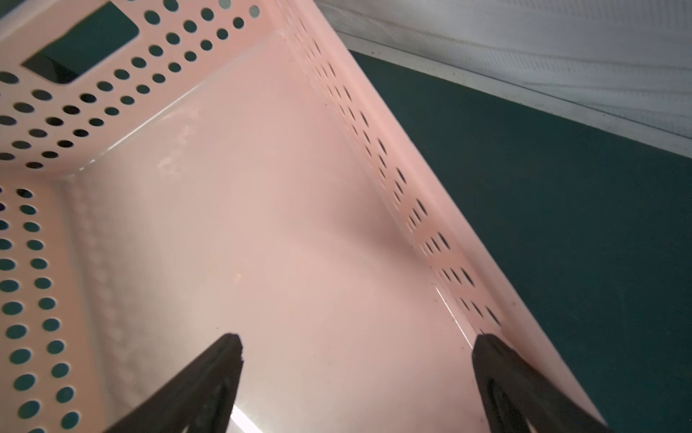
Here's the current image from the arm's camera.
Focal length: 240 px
Q: Please say distance from gripper finger tip until the basket at x=222, y=194. Answer in cm. Reply in plain English.
A: Looks like 15.2 centimeters.
